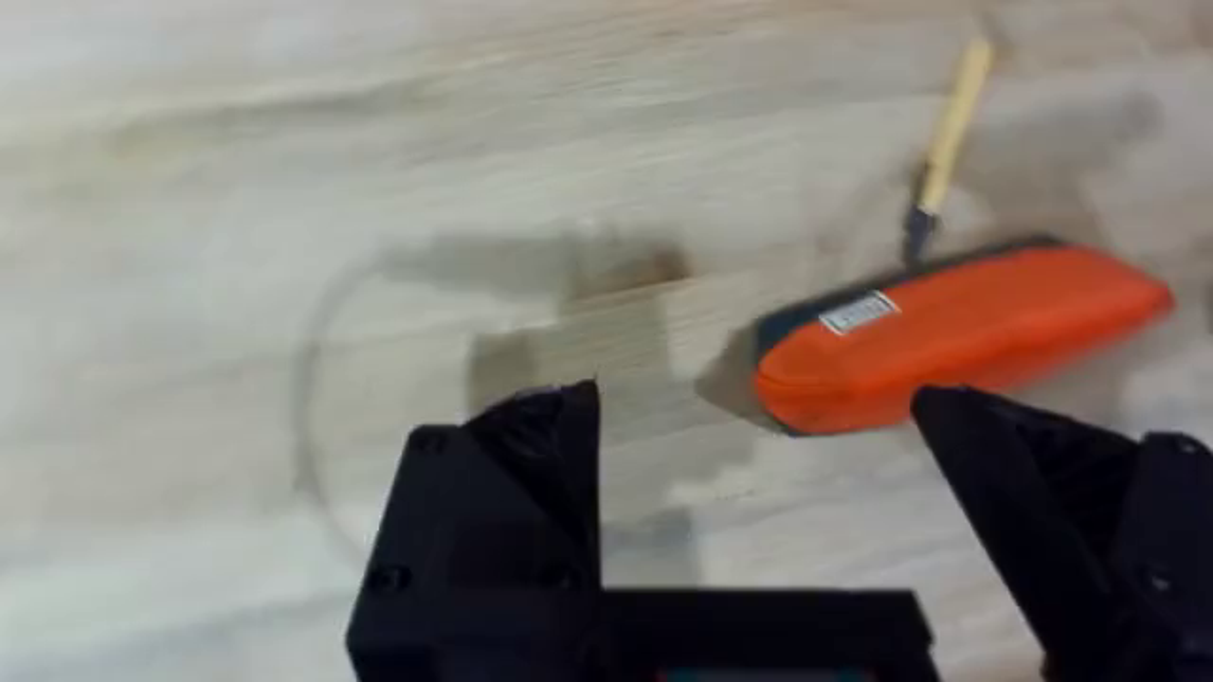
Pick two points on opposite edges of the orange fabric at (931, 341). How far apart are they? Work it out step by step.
True span: about 21.3 cm
Edge pixels: (758, 394), (1146, 276)
Span in pixels = sqrt((1146 - 758)^2 + (394 - 276)^2) = 406 px
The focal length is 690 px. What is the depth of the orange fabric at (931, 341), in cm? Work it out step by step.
Depth = focal length * true span / span in pixels = 690 * 21.3 / 406 = 36.2 cm
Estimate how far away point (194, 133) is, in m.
0.384
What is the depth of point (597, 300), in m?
0.414
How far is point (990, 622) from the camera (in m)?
0.455
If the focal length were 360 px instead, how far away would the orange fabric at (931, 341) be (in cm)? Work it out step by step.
Depth = focal length * true span / span in pixels = 360 * 21.3 / 406 = 18.9 cm
